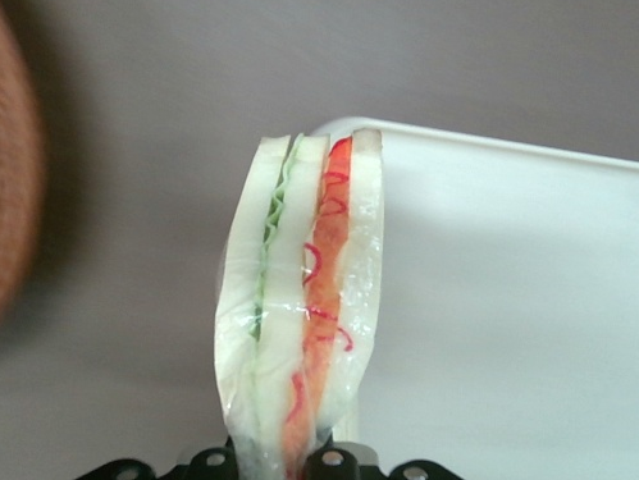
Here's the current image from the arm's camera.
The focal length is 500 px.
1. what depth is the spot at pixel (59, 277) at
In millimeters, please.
302 mm.
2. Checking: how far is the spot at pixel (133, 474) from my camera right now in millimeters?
108 mm.
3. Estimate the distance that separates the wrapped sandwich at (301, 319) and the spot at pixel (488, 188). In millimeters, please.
177 mm.
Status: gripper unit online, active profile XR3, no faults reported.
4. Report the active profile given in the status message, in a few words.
XR3
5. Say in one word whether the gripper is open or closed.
Closed
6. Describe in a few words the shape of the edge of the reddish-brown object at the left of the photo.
Curved, like an arc
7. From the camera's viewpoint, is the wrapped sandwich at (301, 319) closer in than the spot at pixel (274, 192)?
Yes.
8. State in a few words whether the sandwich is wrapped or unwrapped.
Wrapped in clear plastic
